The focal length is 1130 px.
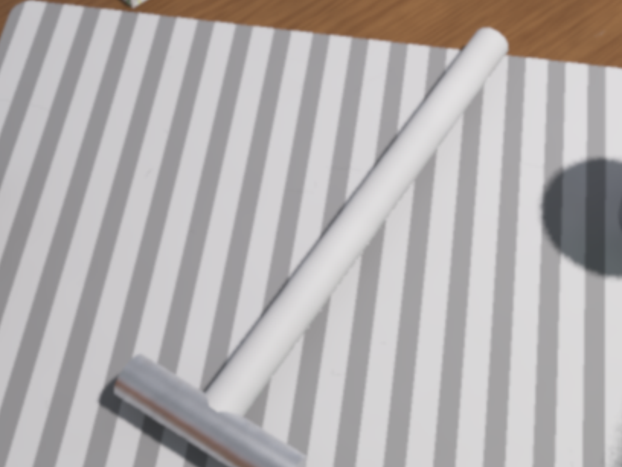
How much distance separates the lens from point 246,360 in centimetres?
62.6

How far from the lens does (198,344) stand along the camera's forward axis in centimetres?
65.9

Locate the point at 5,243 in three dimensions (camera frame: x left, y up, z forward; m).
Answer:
(0.187, -0.006, 0.693)

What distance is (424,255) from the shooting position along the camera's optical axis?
27.28 inches

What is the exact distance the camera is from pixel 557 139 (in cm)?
74.1

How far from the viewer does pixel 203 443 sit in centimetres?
60.7

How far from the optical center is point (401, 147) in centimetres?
70.5

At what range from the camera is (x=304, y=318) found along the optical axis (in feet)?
2.119

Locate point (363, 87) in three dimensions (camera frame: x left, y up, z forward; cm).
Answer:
(-3.5, 9.8, 76.1)

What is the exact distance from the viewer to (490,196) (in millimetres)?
717

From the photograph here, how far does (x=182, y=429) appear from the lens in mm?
611
